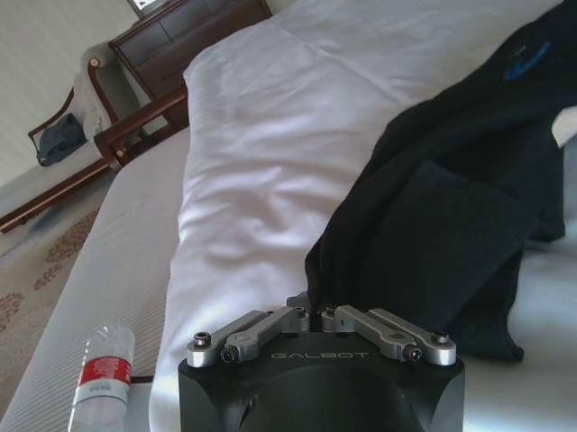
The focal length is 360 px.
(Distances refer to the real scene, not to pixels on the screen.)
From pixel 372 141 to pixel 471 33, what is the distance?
22.4 centimetres

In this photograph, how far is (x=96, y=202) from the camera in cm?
282.4

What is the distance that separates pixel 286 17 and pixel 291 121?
856 millimetres

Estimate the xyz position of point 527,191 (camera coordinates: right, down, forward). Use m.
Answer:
(0.137, -0.017, 0.203)

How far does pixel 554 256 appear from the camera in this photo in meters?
0.186

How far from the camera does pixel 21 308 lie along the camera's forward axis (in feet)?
6.606

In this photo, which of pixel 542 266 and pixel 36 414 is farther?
pixel 36 414

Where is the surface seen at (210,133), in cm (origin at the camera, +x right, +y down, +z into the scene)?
(-13.2, -14.5, 59.2)

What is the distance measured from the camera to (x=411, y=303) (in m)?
0.197

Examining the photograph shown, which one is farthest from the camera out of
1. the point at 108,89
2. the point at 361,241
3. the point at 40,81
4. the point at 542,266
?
the point at 40,81

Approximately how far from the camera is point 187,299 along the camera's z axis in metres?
0.298

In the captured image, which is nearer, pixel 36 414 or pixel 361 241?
pixel 361 241

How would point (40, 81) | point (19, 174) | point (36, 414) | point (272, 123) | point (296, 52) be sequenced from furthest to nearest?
point (19, 174)
point (40, 81)
point (296, 52)
point (36, 414)
point (272, 123)

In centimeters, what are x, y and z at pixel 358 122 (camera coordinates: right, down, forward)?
(7.4, -10.5, 38.1)

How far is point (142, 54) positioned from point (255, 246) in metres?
2.833

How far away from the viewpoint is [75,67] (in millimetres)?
2968

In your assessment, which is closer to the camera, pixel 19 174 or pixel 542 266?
pixel 542 266

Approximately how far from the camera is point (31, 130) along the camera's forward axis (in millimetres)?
3135

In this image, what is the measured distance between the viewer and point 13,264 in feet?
8.709

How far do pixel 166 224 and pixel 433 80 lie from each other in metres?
0.667

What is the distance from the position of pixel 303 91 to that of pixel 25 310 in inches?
85.60

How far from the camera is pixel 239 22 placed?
2642 mm

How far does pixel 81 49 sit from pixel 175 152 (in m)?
2.428
